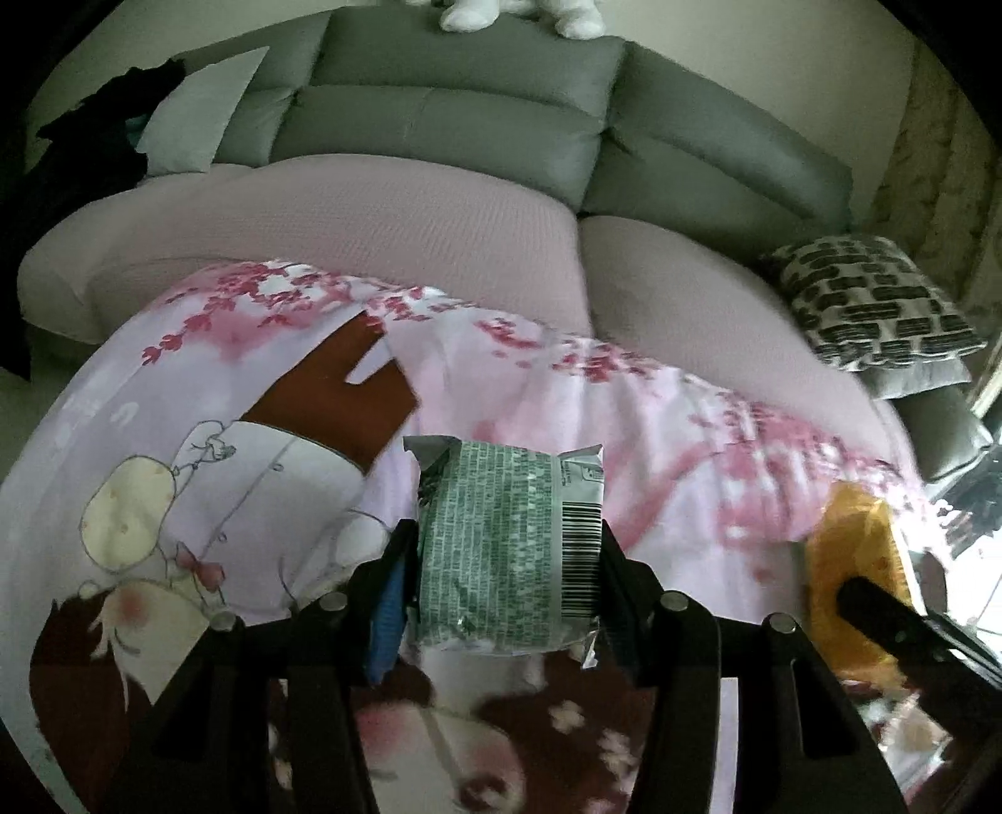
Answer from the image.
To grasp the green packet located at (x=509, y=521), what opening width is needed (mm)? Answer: Maybe 49 mm.
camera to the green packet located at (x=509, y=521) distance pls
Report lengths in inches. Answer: Close to 4.0 in.
